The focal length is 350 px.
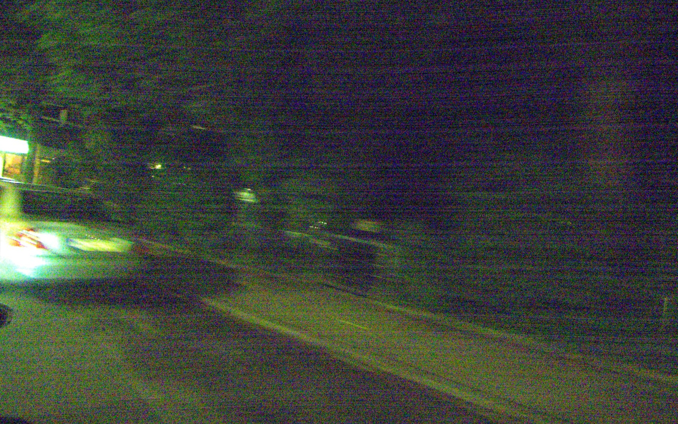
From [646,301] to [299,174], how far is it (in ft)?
20.0

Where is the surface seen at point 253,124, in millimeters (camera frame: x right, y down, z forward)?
(-2079, -2246, 8349)

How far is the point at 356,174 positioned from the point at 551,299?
3985mm

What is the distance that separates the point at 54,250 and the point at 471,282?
19.0ft

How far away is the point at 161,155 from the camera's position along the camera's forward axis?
10.2 meters

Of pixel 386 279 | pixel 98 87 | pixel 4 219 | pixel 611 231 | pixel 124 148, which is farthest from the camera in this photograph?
pixel 124 148

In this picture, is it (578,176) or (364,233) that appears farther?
(364,233)

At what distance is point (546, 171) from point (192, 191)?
8553 millimetres

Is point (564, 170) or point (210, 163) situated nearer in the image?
point (564, 170)

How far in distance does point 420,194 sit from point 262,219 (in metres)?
6.49

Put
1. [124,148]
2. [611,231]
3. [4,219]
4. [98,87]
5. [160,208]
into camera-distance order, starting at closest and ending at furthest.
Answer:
[4,219], [611,231], [98,87], [160,208], [124,148]

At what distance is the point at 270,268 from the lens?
7.76m

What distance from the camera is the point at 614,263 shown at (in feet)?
16.5

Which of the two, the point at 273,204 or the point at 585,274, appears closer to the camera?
the point at 585,274

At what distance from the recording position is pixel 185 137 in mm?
10158

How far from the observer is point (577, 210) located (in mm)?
4920

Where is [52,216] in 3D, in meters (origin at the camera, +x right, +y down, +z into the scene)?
(-3.87, -0.06, 4.68)

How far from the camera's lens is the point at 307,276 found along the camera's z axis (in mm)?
7734

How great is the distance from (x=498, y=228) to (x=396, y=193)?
26.3 ft

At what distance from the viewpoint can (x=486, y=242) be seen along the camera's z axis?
527 centimetres

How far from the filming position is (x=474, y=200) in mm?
5906

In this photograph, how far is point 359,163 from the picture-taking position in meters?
7.40

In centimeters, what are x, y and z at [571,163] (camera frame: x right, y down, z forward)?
(350, -84, 528)
